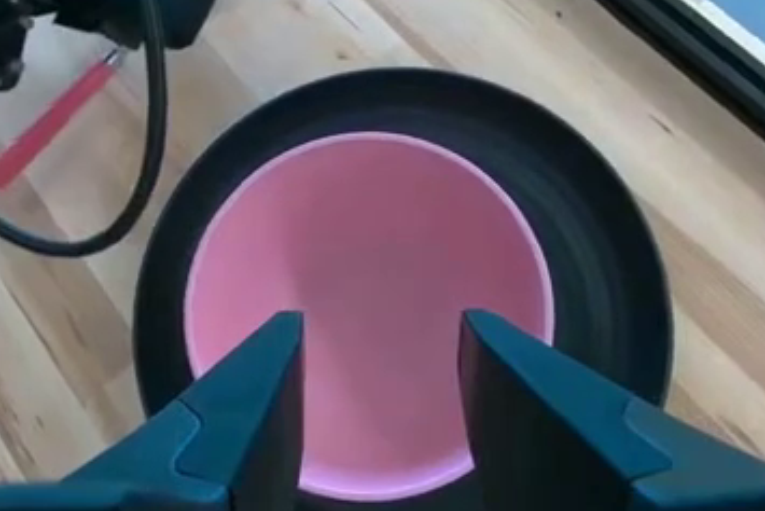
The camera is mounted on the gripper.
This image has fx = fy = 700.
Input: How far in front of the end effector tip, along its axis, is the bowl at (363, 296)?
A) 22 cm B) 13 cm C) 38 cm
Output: A
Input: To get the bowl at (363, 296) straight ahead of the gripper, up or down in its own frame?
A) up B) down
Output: B
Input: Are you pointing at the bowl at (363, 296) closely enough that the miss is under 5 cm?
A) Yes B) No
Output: B
